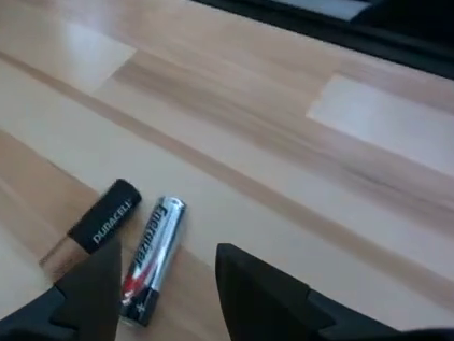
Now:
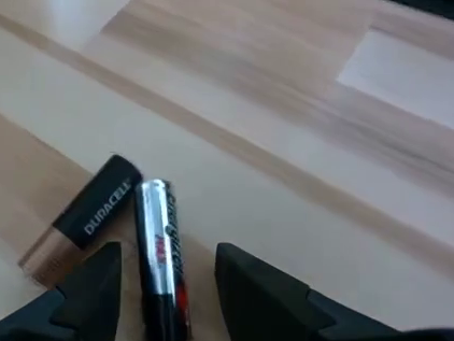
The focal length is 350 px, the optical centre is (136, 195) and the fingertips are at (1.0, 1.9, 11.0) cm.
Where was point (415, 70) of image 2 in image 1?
[373, 108]
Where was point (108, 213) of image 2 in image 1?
[112, 226]
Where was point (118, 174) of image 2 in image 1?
[121, 195]
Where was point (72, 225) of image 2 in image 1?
[83, 235]
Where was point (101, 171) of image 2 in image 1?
[107, 193]
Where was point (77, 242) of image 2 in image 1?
[87, 249]
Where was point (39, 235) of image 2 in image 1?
[56, 242]
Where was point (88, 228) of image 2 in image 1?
[96, 237]
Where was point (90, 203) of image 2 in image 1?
[98, 218]
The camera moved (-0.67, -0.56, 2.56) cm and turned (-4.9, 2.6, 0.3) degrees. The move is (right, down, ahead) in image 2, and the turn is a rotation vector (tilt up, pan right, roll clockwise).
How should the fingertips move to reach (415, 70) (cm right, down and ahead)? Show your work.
Match in image 1: (373, 108)
Lens distortion: small
With the camera's turn undone = (373, 108) rotated by (4.9, -2.6, -0.3) degrees = (356, 77)
Shift in x = 356 - 415 = -59 px
Pixels from centre = 356 - 136 = 220 px
Depth = (focal length × move right - pixels from centre × move ahead) / shift = (350 × (-0.67) - 220 × 2.56) / (-59) = (-234.5 - 563.2) / (-59) = -797.7 / (-59) = 13.5 cm
Right of the camera ≈ 10.9 cm
Down from the camera ≈ -4.9 cm
Offset = (right, down, depth) - fingertips = (10.9, -4.9, 13.5) - (1.0, 1.9, 11.0) = (9.9, -6.8, 2.5) cm
Between the fingers? no
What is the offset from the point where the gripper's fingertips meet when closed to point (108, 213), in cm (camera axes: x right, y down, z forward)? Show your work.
Match in image 1: (112, 226)
Lens distortion: small
With the camera's turn undone = (112, 226) rotated by (4.9, -2.6, -0.3) degrees = (96, 196)
Shift in y = 196 - 213 = -17 px
Pixels from centre = 196 - 195 = 1 px
Depth = (focal length × move down - pixels from centre × move ahead) / shift = (350 × (-0.56) - 1 × 2.56) / (-17) = (-196 - 2.56) / (-17) = -198.56 / (-17) = 11.7 cm
Right of the camera = (x - centre x) × depth / focal length = (108 - 136) × 11.7 / 350 = -0.9 cm
Down from the camera = (y - centre y) × depth / focal length = (213 - 195) × 11.7 / 350 = 0.6 cm
Offset = (right, down, depth) - fingertips = (-0.9, 0.6, 11.7) - (1.0, 1.9, 11.0) = (-1.9, -1.3, 0.7) cm
Between the fingers? maybe
